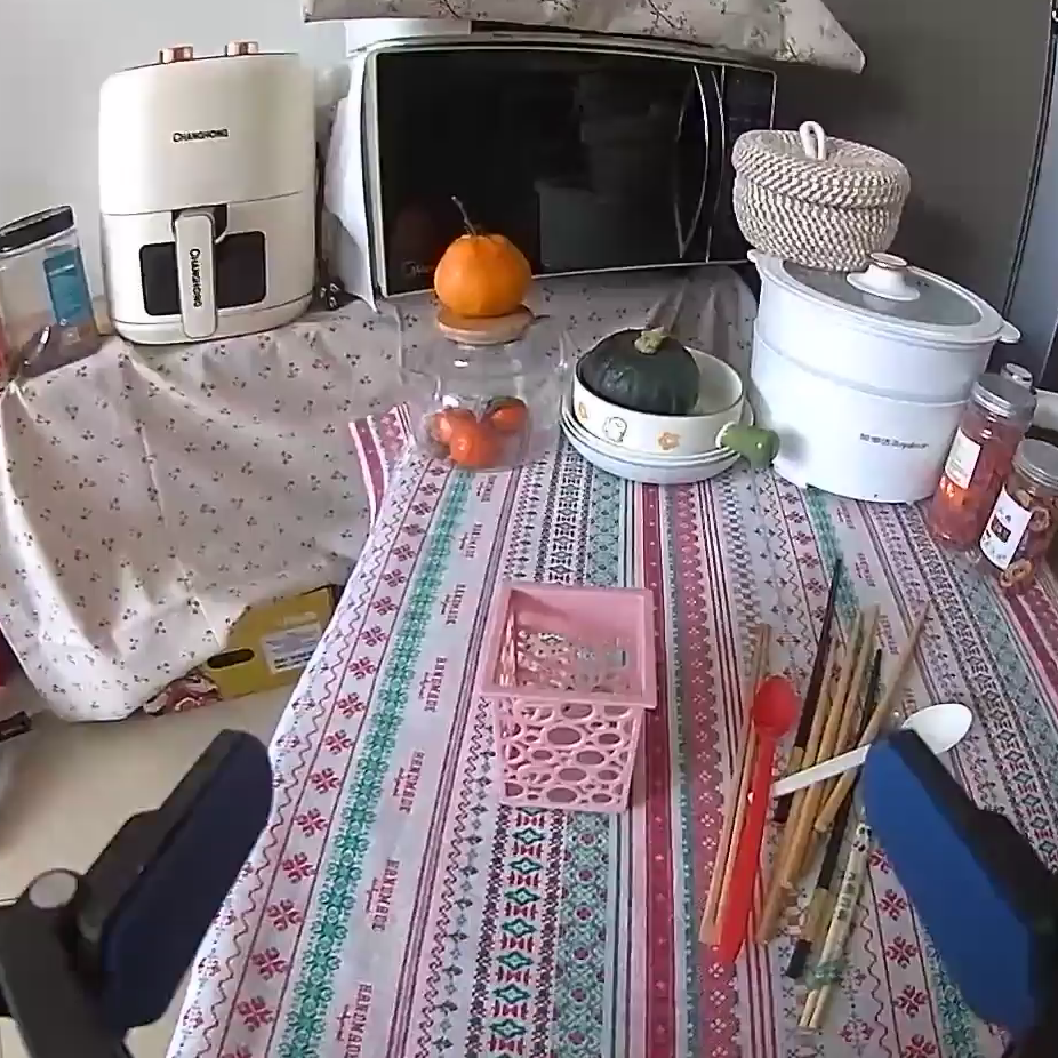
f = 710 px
real length of the green squash near (636, 368): 101 mm
real length of the pink perforated basket near (567, 657): 116 mm
breadth of the pink perforated basket near (567, 657): 74 mm
closer to camera (the green squash near (636, 368) vs the white spoon near (940, 724)): the white spoon
nearer of the white electric pot near (865, 368) and the pink perforated basket near (567, 657): the pink perforated basket
depth at the red spoon near (776, 704): 402 mm
